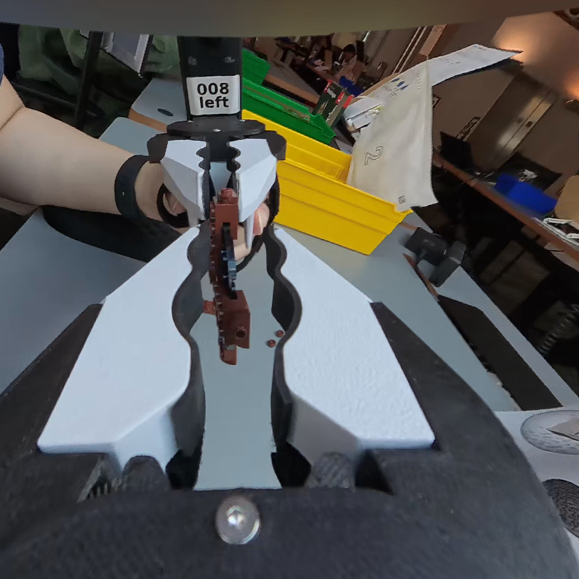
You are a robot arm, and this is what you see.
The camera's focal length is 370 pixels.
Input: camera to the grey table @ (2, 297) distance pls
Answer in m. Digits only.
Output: 0.259
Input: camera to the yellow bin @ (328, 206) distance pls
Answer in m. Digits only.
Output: 0.576
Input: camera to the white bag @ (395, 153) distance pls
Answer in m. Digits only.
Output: 0.616
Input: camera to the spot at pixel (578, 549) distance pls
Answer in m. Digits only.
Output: 0.282
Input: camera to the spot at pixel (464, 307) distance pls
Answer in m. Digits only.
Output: 0.681
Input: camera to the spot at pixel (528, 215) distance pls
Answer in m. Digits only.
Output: 1.979
